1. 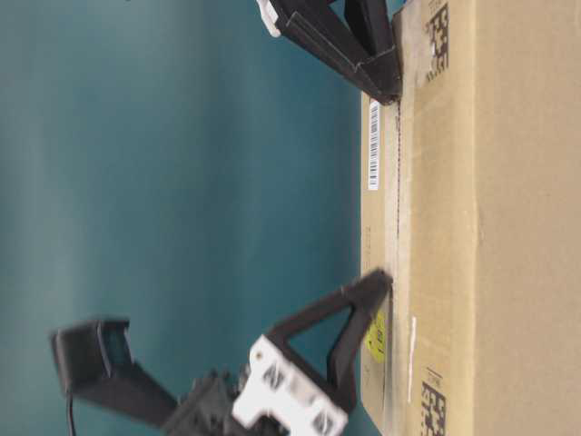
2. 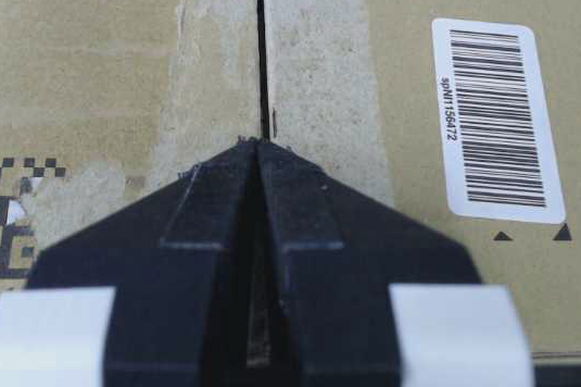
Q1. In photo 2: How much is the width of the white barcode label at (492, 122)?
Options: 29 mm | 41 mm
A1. 29 mm

